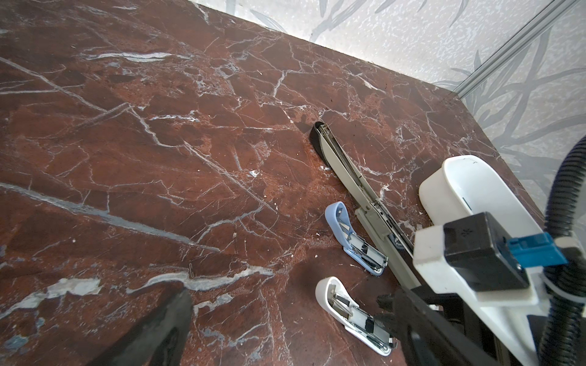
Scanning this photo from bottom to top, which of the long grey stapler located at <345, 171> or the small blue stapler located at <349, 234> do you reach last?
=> The long grey stapler.
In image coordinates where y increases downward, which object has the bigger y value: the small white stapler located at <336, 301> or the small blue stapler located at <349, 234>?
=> The small white stapler.
